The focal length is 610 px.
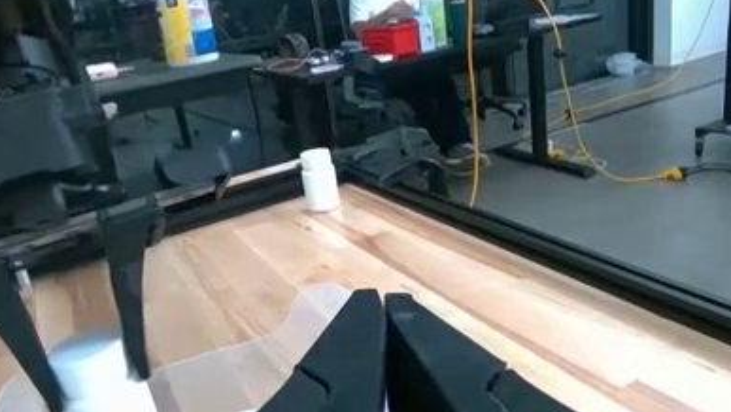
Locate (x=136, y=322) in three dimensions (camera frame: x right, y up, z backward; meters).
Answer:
(-0.108, -0.055, -0.282)

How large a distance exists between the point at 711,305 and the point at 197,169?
1.159 ft

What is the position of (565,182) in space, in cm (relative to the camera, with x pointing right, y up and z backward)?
(103.0, 12.1, -322.3)

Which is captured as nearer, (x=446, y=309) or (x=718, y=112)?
(x=446, y=309)

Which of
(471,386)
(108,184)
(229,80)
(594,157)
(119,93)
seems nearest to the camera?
(471,386)

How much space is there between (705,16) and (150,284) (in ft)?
16.222

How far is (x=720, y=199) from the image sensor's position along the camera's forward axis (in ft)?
9.078

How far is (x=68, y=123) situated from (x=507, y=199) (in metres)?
3.008

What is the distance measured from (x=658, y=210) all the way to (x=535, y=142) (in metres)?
0.911

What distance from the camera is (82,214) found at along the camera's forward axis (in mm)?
286

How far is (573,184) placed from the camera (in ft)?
10.432

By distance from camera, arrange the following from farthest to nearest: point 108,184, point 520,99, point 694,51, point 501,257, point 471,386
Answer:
point 694,51 > point 520,99 > point 501,257 > point 108,184 > point 471,386

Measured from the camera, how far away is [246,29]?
357.2 centimetres

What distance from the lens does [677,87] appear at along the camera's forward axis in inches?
173.27

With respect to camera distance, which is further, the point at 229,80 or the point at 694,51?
the point at 694,51

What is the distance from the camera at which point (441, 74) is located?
3.009 m

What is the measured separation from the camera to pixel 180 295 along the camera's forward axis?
581mm

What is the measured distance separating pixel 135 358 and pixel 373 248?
14.38 inches

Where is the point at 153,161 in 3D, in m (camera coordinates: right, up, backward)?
(-0.103, 0.021, -0.292)

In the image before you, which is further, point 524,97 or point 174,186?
point 524,97

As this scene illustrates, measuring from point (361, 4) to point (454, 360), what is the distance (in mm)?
2870

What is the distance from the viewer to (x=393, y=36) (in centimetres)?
268.2

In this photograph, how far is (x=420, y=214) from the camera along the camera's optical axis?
70.0 cm
